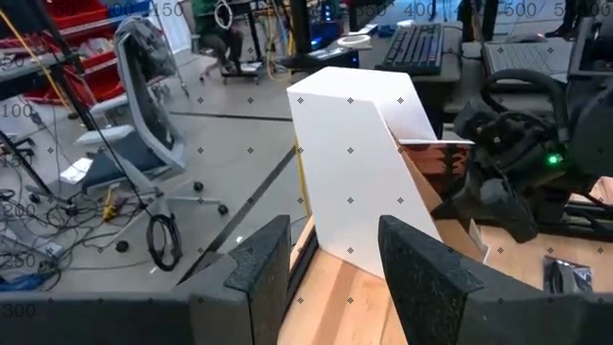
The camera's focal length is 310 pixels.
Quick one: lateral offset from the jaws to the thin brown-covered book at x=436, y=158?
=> 139 millimetres right to line up with the thin brown-covered book at x=436, y=158.
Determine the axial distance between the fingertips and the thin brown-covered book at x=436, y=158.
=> Roughly 253 millimetres.
